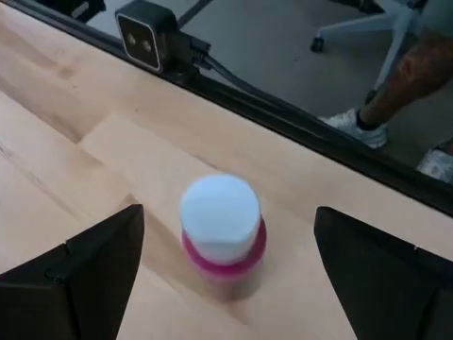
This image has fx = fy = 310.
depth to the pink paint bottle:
3.9 inches
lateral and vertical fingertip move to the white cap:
0.2 inches left; 0.4 inches up
